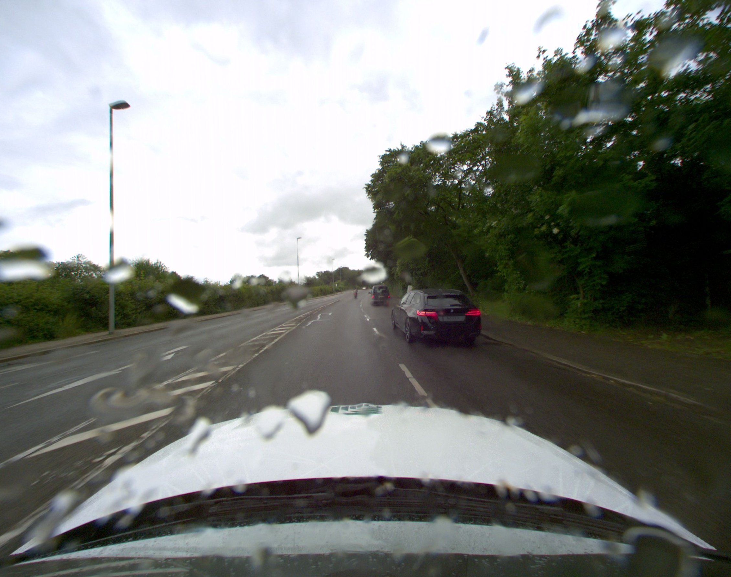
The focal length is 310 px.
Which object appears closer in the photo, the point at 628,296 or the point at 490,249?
the point at 628,296

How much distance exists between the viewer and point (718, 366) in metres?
5.19

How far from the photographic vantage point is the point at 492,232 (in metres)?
11.1

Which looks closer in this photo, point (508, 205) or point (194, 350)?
point (194, 350)

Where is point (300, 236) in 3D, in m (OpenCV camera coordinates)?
(-10.79, -8.48, 51.05)

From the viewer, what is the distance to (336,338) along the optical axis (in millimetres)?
9519

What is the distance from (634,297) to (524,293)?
3.10 m

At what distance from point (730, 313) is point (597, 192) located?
215 inches

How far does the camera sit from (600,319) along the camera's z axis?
31.6ft

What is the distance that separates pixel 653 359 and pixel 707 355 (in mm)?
916

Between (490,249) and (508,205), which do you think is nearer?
(508,205)

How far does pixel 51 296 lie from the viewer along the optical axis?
12378 mm

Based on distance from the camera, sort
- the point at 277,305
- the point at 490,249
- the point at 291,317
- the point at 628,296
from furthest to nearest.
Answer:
the point at 277,305 > the point at 291,317 > the point at 490,249 > the point at 628,296

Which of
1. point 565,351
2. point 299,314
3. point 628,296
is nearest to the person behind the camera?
point 565,351

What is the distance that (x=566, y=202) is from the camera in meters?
8.54

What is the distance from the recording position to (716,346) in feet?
21.0

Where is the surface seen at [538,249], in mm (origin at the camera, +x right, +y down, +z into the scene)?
(5992, -1357, 11174)

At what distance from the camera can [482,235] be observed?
44.1 feet

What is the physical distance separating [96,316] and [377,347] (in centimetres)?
1421

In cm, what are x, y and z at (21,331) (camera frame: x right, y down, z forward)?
(-1235, 152, 1067)

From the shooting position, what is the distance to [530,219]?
391 inches

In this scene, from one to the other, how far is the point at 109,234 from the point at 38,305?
370cm

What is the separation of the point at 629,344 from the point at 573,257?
3.50m
